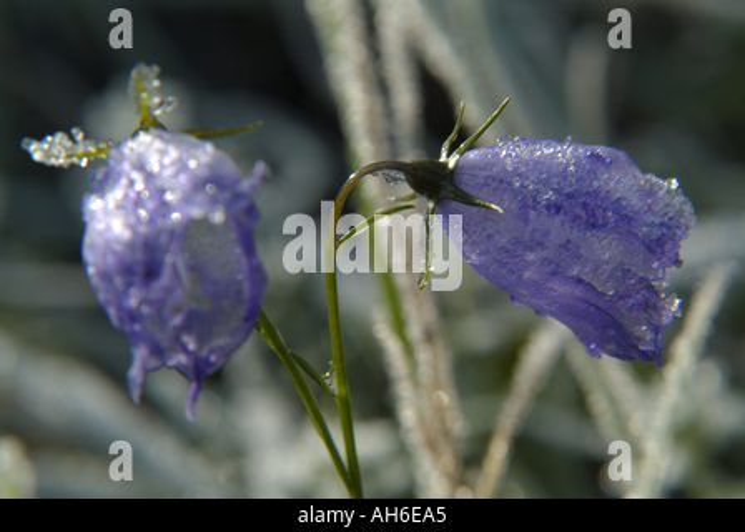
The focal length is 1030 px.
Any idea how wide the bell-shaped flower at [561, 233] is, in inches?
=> 0.5 in
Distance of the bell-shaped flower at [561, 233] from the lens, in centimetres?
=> 6.8 cm
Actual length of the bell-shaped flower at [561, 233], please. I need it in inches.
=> 0.9 in
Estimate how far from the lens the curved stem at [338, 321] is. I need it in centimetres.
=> 6.8 cm
